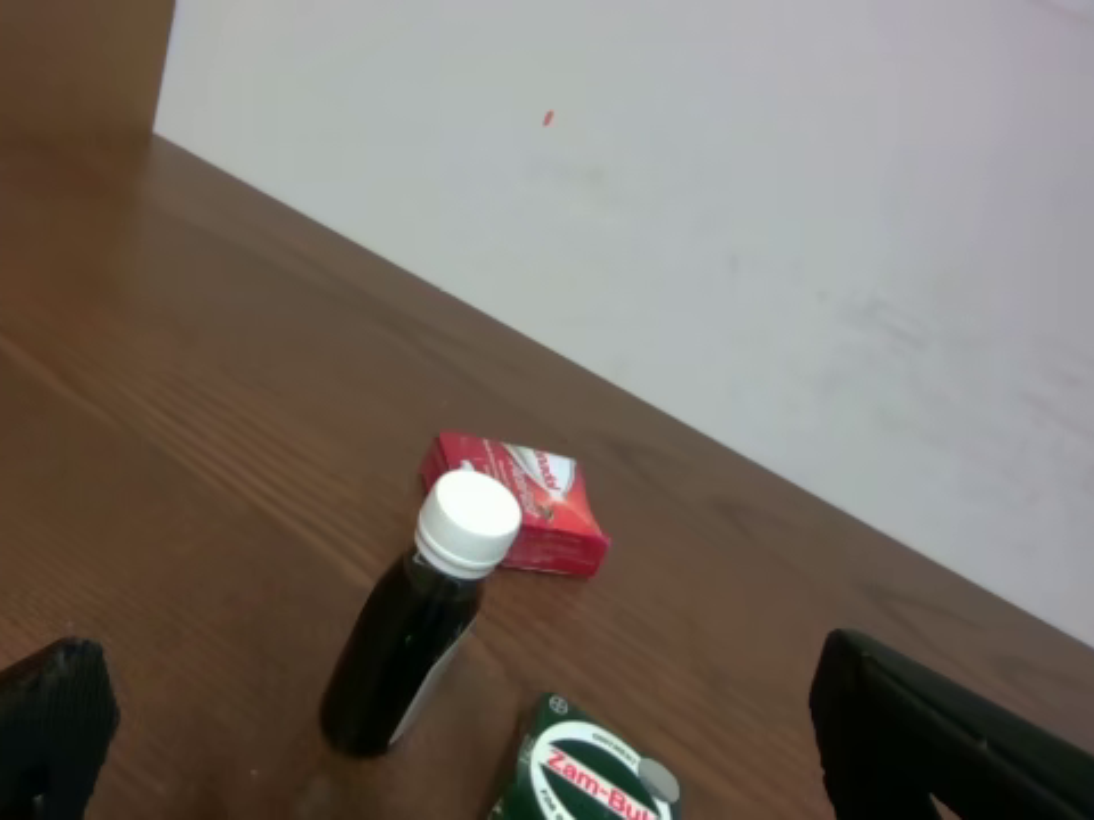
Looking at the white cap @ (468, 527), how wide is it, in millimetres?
29 mm

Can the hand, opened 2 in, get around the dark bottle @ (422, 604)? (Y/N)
Y

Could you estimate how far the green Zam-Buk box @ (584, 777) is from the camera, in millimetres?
263 mm

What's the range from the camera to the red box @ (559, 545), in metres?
0.377 m

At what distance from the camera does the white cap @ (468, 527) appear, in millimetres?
217 mm

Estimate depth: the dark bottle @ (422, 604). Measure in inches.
9.0 in

